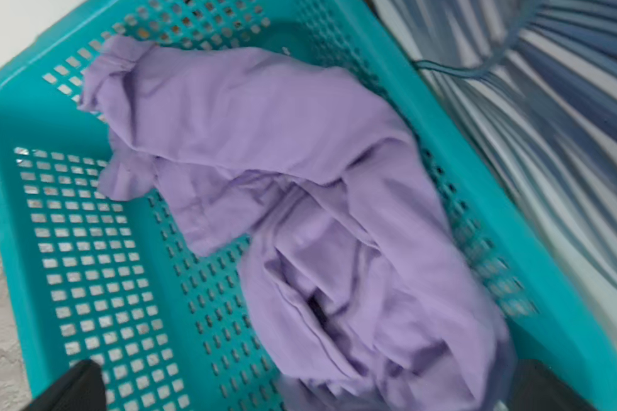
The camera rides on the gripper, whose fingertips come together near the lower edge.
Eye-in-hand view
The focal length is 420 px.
<question>hey which is nearer the gripper tips, the teal basket at [94, 273] or the crumpled lavender shirt at [304, 233]? Tell me briefly.</question>
<answer>That would be the crumpled lavender shirt.</answer>
